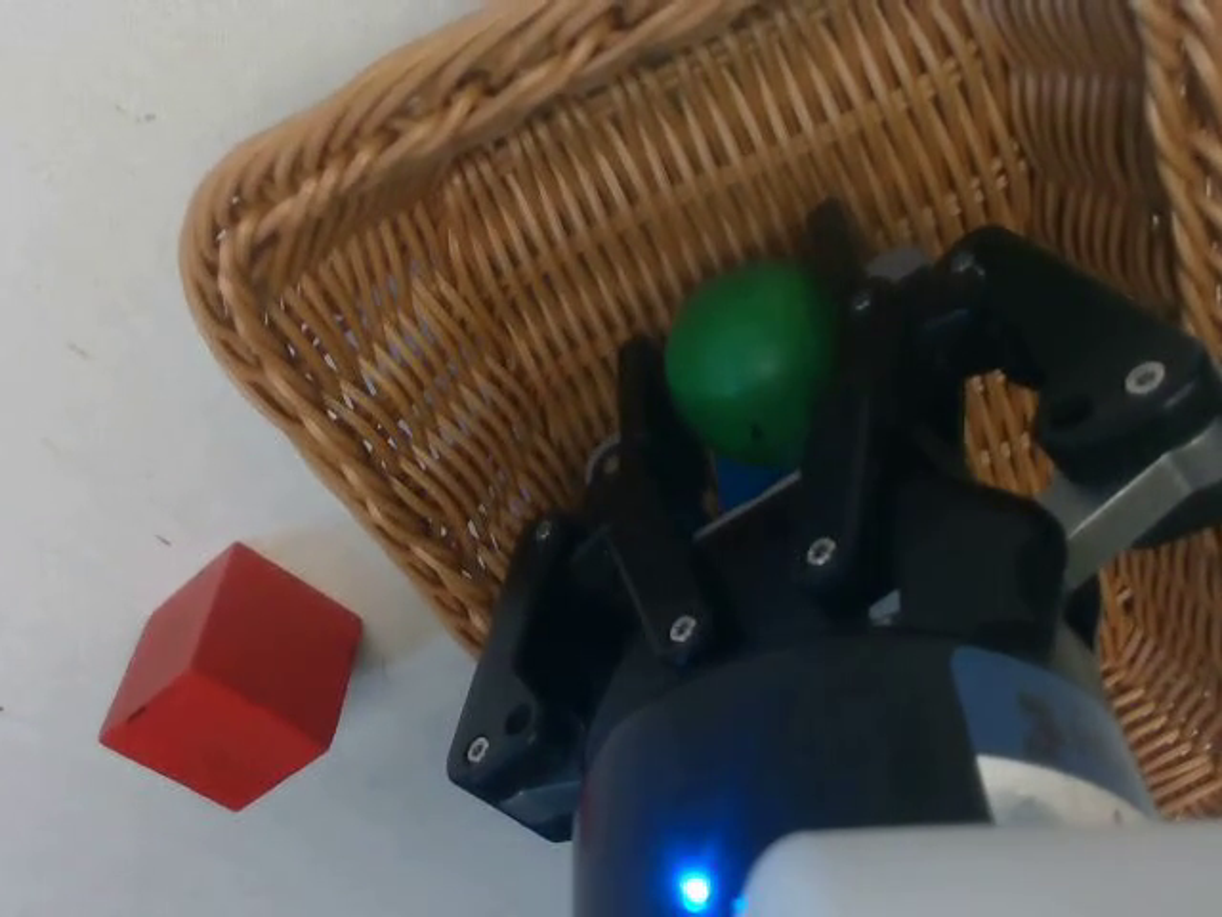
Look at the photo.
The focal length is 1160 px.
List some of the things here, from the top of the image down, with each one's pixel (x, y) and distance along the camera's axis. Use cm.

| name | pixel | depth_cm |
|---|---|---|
| brown wicker basket | [430, 276] | 27.1 |
| red cube | [235, 684] | 32.4 |

